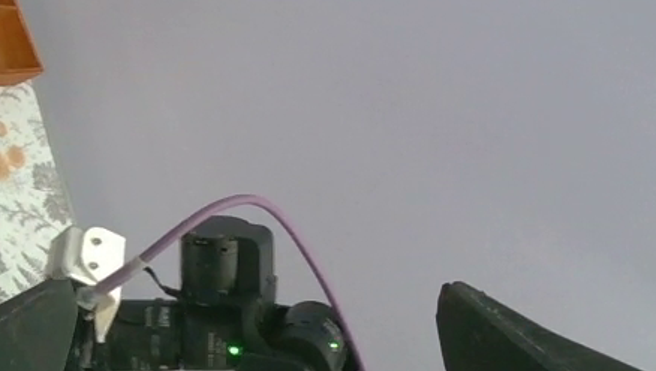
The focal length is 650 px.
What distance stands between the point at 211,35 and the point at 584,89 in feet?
1.56

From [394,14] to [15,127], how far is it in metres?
0.51

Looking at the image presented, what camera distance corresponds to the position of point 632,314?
2.563 feet

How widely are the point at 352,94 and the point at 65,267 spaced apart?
50.6cm

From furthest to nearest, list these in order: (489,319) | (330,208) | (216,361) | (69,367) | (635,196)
(330,208), (635,196), (216,361), (69,367), (489,319)

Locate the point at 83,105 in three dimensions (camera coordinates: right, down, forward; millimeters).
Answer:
(-363, -118, 925)

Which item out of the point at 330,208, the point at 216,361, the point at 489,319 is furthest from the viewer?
the point at 330,208

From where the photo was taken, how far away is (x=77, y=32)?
0.92 m

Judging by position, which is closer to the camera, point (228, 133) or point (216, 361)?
point (216, 361)

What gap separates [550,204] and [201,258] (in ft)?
1.59

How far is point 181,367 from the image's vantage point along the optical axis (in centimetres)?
48.5

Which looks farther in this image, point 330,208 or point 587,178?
point 330,208

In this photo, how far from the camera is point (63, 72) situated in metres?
0.93

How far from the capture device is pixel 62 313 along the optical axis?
0.446ft

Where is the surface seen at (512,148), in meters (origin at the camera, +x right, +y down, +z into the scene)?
(0.220, -0.043, 0.802)

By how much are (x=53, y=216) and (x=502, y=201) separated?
57.7 cm

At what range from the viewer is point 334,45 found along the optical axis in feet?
2.76

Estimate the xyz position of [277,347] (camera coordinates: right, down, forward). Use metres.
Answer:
(-0.038, 0.119, 0.466)

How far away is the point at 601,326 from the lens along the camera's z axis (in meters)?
0.79

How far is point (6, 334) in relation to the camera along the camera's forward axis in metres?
0.11

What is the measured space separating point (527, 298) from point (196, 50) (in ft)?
1.77

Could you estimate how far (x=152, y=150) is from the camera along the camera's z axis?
904 millimetres
